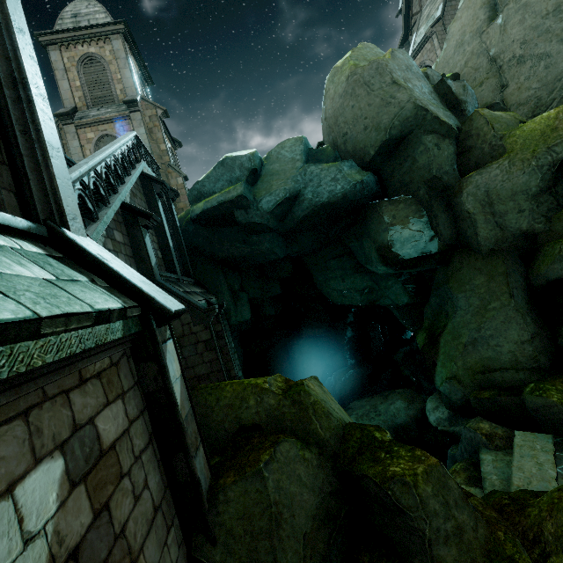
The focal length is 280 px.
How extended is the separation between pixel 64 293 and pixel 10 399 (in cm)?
95

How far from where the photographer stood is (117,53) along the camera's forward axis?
19.2 metres

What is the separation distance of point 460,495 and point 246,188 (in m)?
12.1

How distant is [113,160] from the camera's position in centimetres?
879

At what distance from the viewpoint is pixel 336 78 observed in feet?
39.1

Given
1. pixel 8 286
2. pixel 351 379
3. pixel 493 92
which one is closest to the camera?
pixel 8 286

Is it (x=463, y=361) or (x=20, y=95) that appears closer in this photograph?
(x=20, y=95)

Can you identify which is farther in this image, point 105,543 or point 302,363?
point 302,363

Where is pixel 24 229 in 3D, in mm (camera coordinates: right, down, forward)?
(-2712, -552, 2967)

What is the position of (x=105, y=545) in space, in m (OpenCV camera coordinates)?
(-1.35, 2.02, 2.15)

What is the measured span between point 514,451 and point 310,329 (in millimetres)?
18134

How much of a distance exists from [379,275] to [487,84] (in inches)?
398

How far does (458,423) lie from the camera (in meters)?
10.6

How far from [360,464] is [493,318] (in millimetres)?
8170

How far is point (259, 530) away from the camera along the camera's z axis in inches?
141

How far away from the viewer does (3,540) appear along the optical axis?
146 centimetres

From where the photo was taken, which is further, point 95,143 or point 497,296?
point 95,143

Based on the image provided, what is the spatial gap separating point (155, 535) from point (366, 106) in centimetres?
1300

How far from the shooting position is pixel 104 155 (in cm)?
770

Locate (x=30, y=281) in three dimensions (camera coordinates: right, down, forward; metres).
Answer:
(-1.97, 0.00, 2.21)

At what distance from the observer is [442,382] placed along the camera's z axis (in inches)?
427

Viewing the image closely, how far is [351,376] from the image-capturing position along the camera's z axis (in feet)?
81.0

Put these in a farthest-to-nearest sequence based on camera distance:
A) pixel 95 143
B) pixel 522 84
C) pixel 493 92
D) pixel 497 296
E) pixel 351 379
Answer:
pixel 351 379, pixel 95 143, pixel 493 92, pixel 522 84, pixel 497 296
